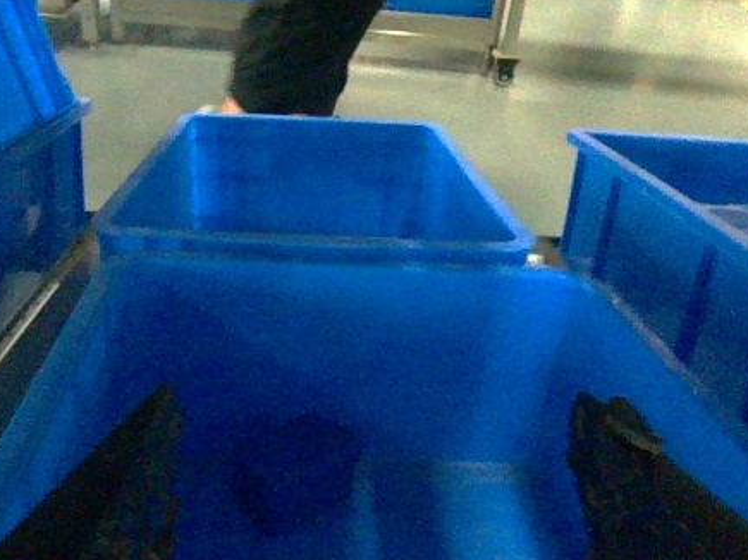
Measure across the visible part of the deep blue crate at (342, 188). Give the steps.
Physical span ≈ 31.9 cm
Endpoints: (125, 184), (495, 192)
Apparent span = √((495 − 125)² + (192 − 184)²) = 370 px
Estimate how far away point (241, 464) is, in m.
0.44
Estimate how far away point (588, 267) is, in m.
0.82
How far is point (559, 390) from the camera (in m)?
0.46
